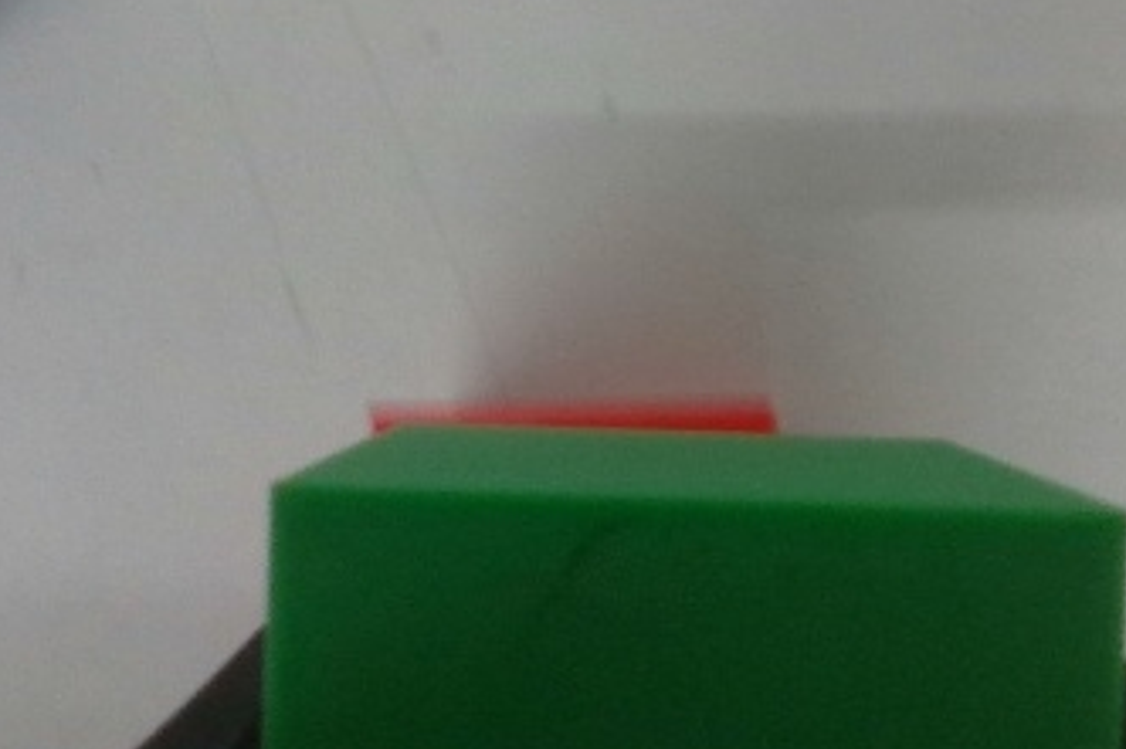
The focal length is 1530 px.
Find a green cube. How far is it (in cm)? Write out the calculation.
Pixel: (700, 676)
Opposite edges: (266, 696), (1120, 696)
Size in the image = 1120 - 266 = 854 px
Physical size: about 5.2 cm
Depth = focal length * physical size / size in the image = 1530 * 5.2 / 854 = 9.3 cm
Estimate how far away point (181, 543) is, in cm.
23.5
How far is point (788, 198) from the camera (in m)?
0.235
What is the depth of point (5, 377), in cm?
24.0
